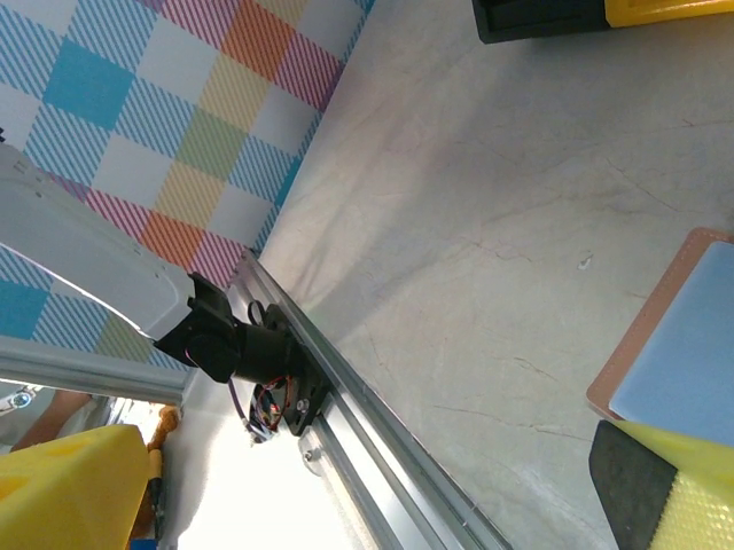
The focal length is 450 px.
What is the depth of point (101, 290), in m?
0.386
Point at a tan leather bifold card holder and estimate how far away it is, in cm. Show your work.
Location: (602, 389)
Opposite edges: (597, 412), (716, 231)
Apparent size = sqrt((716 - 597)^2 + (412 - 231)^2) = 217 px
True size: about 10.7 cm
Distance from the camera = focal length * true size / apparent size = 450 * 10.7 / 217 = 22.2 cm
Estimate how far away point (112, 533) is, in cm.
8.3
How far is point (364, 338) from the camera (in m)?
0.427
